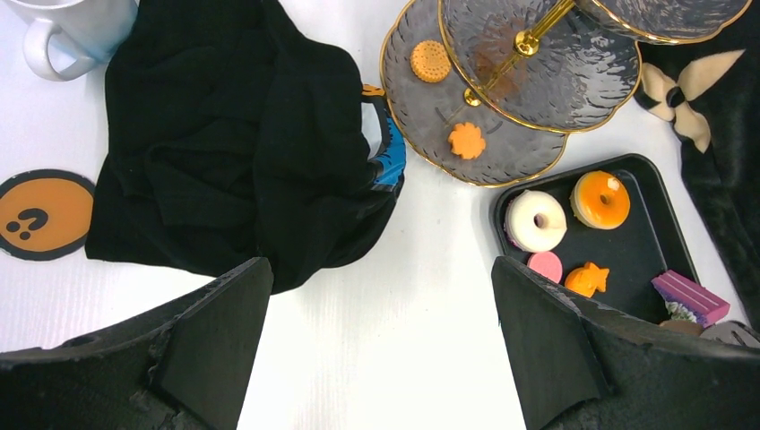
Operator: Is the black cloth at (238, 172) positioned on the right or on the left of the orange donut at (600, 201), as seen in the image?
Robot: left
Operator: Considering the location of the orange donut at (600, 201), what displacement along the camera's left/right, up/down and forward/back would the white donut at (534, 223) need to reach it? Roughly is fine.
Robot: right by 9 cm; up by 3 cm; forward by 2 cm
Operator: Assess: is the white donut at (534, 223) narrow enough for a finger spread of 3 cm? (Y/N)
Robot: N
